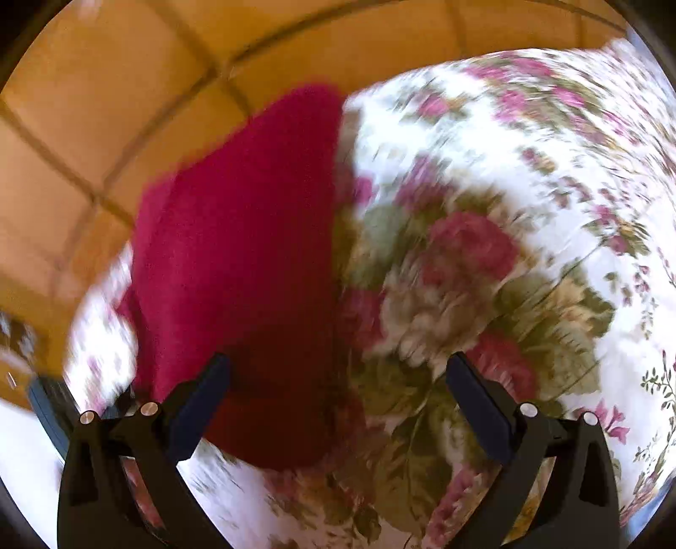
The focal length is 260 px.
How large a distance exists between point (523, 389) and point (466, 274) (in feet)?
0.27

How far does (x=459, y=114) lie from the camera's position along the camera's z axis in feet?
0.74

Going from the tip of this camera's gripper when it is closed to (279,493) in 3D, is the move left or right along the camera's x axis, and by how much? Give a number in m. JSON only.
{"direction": "left", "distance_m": 0.043}

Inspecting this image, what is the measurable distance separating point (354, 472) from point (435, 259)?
148mm

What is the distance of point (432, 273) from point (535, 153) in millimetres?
172

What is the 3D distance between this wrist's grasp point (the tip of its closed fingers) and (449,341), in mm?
67

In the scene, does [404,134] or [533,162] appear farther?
[404,134]

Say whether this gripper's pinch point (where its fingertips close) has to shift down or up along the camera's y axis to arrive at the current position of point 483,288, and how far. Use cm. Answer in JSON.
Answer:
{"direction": "up", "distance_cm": 3.4}

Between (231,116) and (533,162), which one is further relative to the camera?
(231,116)

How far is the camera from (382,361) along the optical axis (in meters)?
0.16

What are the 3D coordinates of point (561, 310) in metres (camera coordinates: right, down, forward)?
(0.138, 0.016, 0.120)

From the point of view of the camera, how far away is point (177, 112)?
0.992 feet

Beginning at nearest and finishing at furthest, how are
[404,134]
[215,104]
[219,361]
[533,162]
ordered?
[219,361] < [533,162] < [404,134] < [215,104]

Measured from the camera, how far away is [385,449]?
13.2 cm

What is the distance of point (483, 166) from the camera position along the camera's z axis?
7.42 inches

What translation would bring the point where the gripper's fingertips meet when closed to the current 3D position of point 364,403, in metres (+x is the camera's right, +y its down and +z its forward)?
(0.014, 0.036, 0.020)

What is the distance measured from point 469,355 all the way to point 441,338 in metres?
0.02

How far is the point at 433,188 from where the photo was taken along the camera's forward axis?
197 millimetres

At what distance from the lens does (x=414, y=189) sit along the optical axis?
20.4cm

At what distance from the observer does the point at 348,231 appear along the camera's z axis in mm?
212

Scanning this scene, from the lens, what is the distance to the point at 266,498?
13.6 cm

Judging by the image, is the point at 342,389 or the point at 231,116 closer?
the point at 342,389

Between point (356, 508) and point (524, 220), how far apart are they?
22.6 centimetres

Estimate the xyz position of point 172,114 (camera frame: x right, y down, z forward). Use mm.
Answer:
(-277, -283, 301)

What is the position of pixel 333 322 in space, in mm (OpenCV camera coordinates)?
(-4, 26, 183)

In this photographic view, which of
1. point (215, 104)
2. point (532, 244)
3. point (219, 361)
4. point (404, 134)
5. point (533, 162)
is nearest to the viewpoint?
point (219, 361)

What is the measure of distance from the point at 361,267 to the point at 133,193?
525 millimetres
